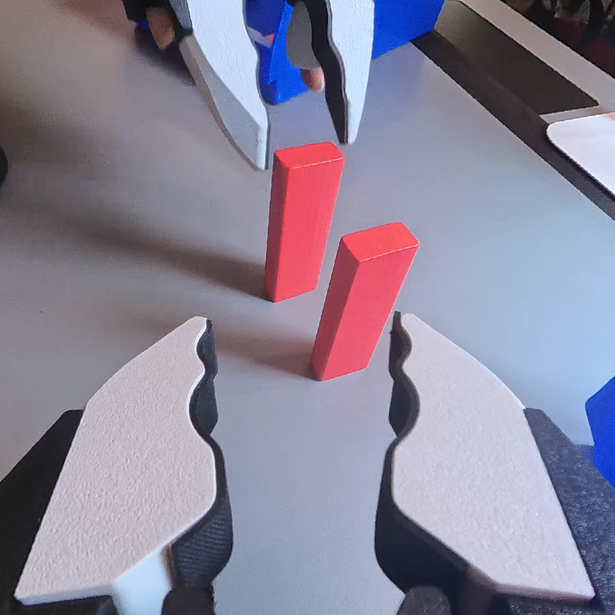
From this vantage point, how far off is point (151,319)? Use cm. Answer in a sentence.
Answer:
The camera sees point (151,319) at a depth of 25.5 centimetres.
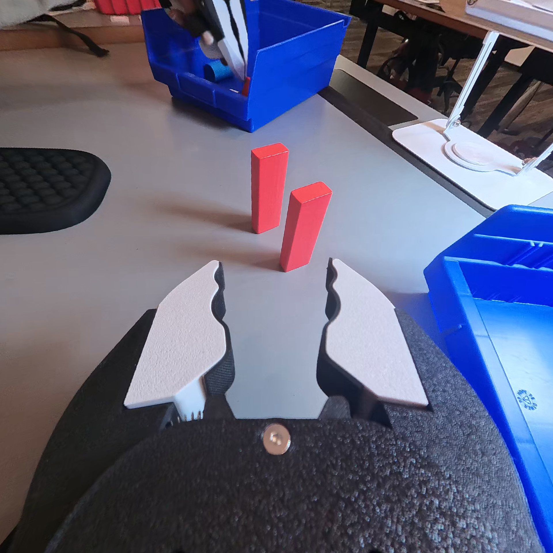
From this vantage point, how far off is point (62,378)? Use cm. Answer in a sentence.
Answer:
The camera sees point (62,378) at a depth of 17.3 centimetres.
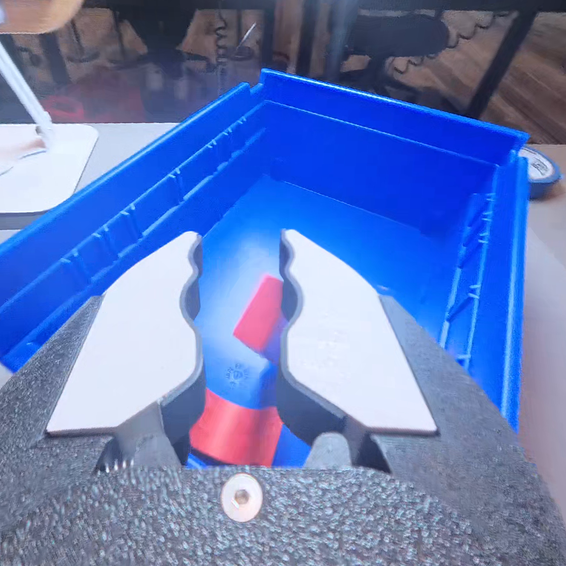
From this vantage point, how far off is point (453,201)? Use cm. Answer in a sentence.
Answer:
The camera sees point (453,201) at a depth of 30.6 centimetres.
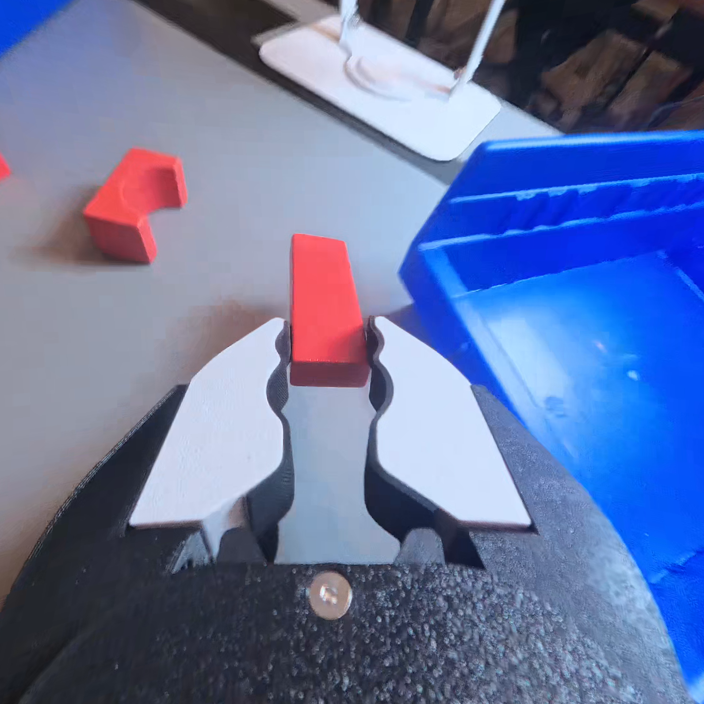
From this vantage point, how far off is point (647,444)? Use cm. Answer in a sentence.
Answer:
The camera sees point (647,444) at a depth of 23.2 centimetres.
